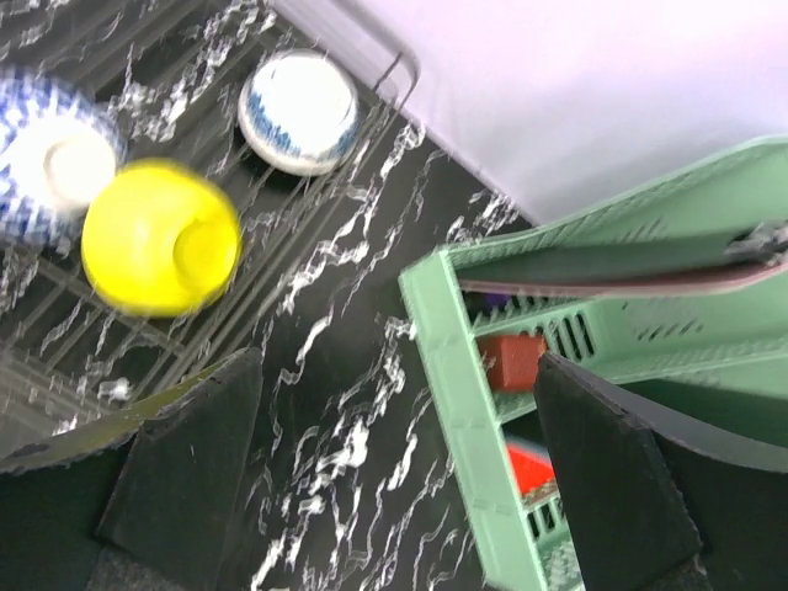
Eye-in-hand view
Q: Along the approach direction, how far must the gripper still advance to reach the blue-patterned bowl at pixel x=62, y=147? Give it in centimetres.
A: About 19.4 centimetres.
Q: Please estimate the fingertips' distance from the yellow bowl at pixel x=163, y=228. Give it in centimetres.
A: About 23.8 centimetres.
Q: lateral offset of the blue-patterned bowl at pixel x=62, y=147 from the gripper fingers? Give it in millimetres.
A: 215 millimetres left.
